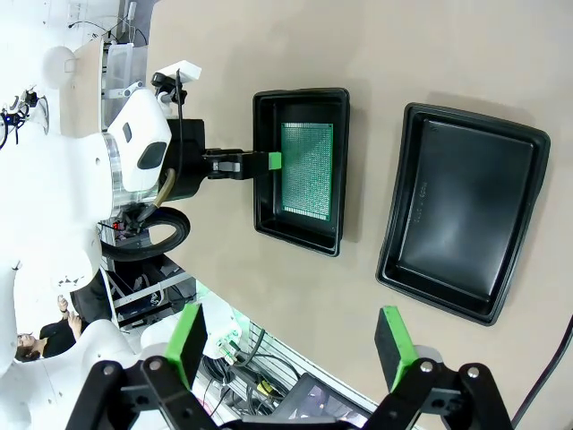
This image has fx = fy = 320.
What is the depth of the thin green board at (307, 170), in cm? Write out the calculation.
Real span ~ 11.9 cm
Opposite edges: (307, 123), (307, 215)
Span in the image = 215 - 123 = 92 px
Distance = focal length * real span / span in the image = 320 * 11.9 / 92 = 41.4 cm
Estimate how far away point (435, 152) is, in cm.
29.1
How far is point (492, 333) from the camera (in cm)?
28.6
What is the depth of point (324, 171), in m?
0.386
